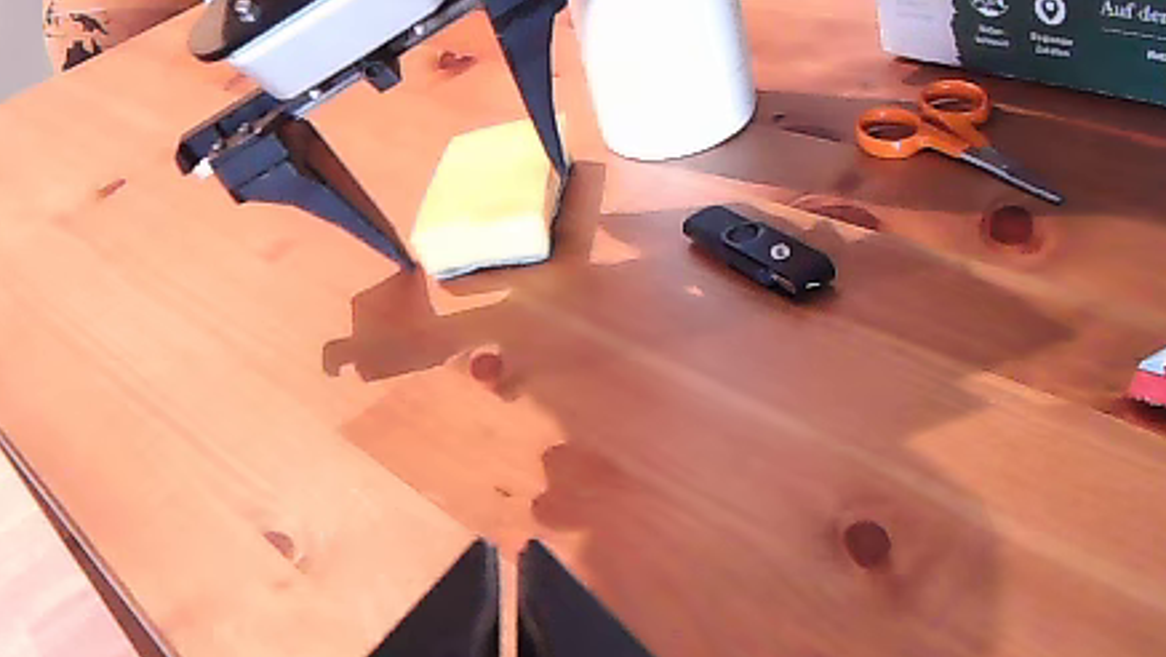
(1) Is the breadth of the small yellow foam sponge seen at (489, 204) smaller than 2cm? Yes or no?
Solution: no
